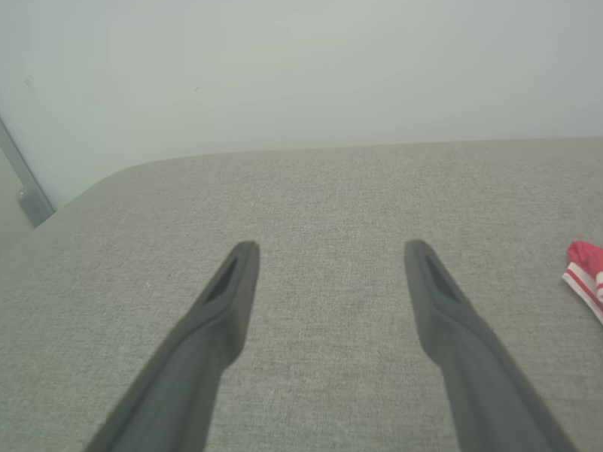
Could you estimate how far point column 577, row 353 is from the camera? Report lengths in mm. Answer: I'd estimate 178 mm.
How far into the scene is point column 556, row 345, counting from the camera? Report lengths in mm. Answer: 184 mm.
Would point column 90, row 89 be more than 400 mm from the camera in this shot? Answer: yep
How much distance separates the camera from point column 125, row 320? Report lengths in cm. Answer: Looks like 25.9 cm.
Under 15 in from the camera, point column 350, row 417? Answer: yep
